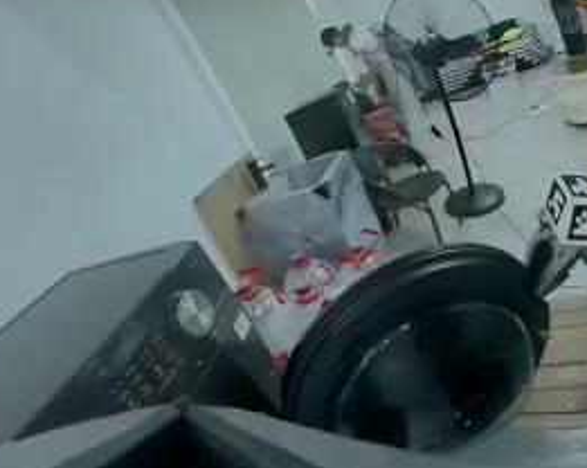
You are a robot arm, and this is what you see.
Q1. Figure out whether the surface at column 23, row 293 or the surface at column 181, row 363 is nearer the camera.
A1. The surface at column 181, row 363.

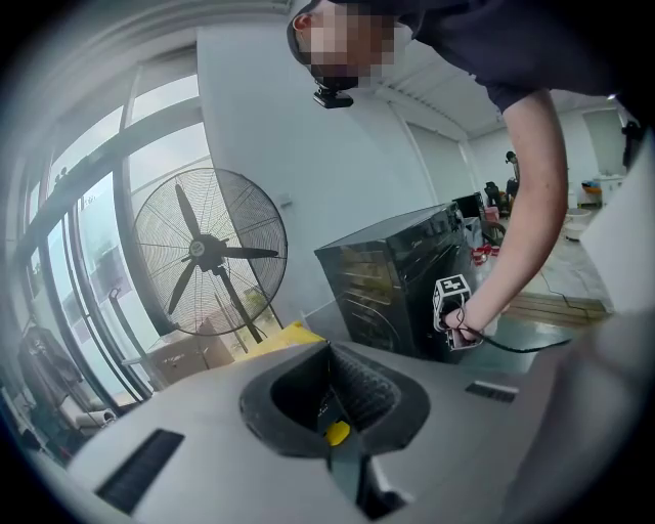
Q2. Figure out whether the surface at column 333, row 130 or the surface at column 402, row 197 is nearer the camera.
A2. The surface at column 333, row 130.

